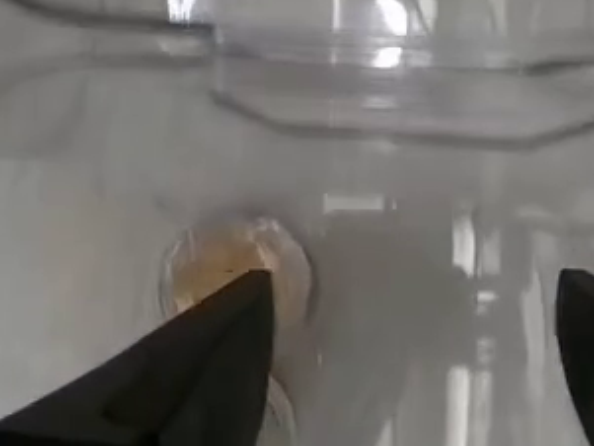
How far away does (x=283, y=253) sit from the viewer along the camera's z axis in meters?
0.21

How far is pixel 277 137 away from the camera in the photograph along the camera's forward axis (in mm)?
212

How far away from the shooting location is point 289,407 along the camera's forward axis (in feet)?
0.69

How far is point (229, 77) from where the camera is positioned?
0.703ft

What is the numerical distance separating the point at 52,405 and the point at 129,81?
0.554ft

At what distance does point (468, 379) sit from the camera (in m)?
0.20

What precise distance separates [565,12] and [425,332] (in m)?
0.12

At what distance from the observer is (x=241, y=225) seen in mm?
212

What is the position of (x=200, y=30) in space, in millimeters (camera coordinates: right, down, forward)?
(-32, -65, 216)

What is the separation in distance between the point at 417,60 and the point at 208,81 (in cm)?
7.0

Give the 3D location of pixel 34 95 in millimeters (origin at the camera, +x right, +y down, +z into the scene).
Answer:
(-87, -43, 220)

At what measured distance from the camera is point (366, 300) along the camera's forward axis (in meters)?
0.21

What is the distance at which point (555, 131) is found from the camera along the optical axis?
0.20 metres

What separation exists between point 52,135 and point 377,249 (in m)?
0.11

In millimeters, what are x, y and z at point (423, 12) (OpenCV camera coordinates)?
(43, -71, 209)

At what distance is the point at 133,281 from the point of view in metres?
0.21

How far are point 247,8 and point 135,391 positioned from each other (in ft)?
0.57

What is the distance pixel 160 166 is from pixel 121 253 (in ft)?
0.10
